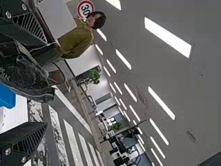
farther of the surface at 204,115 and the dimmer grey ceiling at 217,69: surface at 204,115
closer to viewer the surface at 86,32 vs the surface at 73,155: surface at 86,32
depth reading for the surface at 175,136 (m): 5.03
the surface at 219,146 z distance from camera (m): 3.07
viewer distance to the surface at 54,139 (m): 2.67
